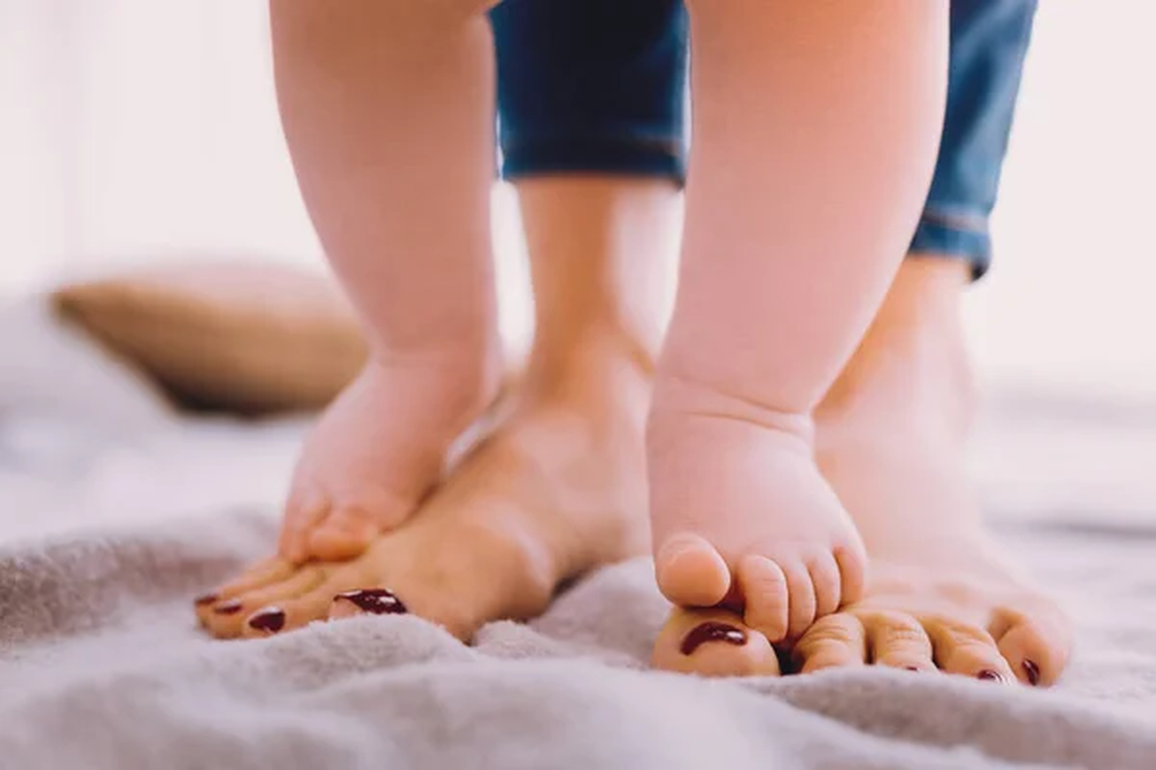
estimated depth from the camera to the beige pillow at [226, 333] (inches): 59.1
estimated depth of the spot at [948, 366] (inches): 31.0
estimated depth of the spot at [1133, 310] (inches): 78.2
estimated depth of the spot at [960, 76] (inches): 30.9
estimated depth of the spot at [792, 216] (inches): 25.5
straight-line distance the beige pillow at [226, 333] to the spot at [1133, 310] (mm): 1007
